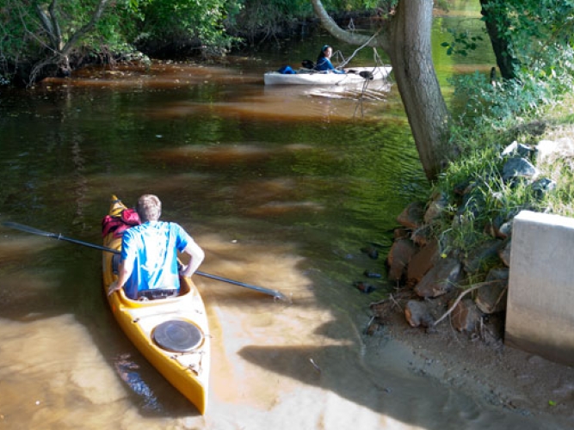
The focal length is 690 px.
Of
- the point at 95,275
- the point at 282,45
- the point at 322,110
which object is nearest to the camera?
the point at 95,275

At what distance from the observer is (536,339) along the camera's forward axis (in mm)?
5267

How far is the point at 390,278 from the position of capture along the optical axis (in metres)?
7.01

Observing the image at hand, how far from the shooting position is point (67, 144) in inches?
472

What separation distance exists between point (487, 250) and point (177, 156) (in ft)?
21.9

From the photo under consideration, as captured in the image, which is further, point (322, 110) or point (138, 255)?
point (322, 110)

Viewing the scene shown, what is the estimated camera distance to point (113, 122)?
13.6m

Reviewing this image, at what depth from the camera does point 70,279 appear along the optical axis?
7096 millimetres

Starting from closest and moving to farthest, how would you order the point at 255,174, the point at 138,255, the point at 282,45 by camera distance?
the point at 138,255 < the point at 255,174 < the point at 282,45

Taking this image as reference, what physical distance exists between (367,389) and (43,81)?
48.5 feet

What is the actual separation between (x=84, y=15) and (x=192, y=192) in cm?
958

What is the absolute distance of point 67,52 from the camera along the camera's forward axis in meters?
16.3

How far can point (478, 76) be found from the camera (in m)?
8.82

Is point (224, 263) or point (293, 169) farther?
point (293, 169)

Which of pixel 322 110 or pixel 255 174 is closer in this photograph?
pixel 255 174

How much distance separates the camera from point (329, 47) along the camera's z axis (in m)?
17.7

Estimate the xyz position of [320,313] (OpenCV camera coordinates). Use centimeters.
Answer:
(31, 91, 636)

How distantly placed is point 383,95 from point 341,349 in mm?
11838

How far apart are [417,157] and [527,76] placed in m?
2.92

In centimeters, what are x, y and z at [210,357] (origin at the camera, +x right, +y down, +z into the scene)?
(-61, 114, 554)

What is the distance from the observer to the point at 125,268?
18.8 feet

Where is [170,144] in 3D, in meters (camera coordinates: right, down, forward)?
(-2.04, -1.23, 12.13)

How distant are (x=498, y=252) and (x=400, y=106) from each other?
9.97m
